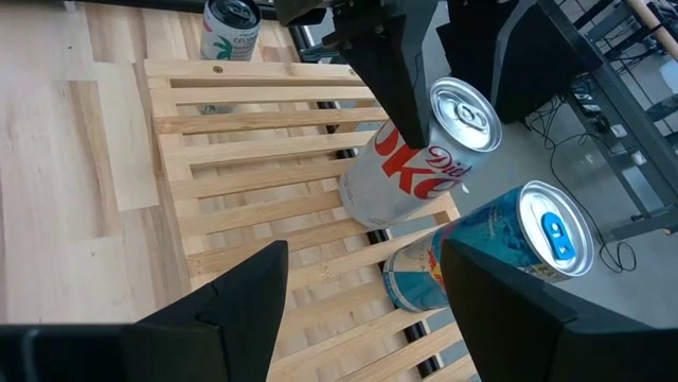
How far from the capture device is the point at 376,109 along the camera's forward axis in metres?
0.36

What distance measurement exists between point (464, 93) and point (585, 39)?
7.792 ft

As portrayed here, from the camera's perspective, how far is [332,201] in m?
0.28

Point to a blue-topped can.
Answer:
[499,249]

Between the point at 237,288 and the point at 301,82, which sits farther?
the point at 301,82

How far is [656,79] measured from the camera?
2.22 meters

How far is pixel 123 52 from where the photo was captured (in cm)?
45.2

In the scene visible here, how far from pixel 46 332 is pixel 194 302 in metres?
0.03

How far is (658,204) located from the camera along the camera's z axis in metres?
2.13

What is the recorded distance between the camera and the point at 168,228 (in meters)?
0.39

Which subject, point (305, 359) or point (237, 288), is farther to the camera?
point (305, 359)

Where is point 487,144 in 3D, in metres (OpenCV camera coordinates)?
(0.088, -0.028, 0.199)

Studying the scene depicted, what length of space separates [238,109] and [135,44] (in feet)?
0.92

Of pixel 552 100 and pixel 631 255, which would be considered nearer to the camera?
pixel 552 100

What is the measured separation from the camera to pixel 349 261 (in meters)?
0.27

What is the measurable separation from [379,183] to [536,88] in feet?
7.50

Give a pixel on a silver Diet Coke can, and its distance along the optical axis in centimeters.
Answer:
[418,159], 20.3 centimeters

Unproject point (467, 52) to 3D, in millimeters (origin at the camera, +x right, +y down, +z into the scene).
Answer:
(86, -92, 224)

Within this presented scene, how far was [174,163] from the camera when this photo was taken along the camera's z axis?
0.807ft
